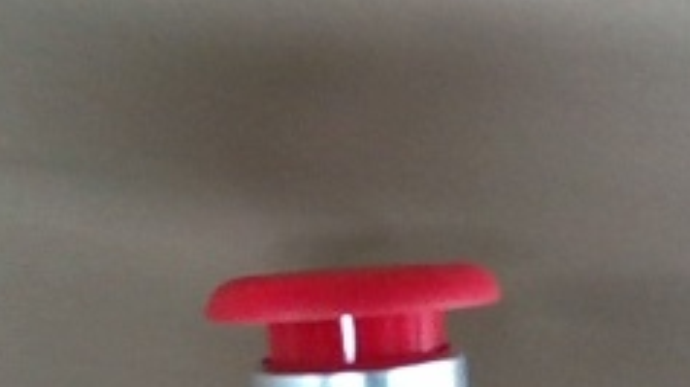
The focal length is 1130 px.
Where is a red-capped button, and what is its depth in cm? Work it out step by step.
Pixel: (336, 318)
Edge pixels: (352, 267), (356, 366)
Apparent span = √((356 − 352)² + (366 − 267)²) = 99 px
Real span ≈ 1.3 cm
Depth = focal length × real span / apparent span = 1130 × 1.3 / 99 = 14.8 cm
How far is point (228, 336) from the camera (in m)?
0.206
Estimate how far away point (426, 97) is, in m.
0.195
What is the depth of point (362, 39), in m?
0.192
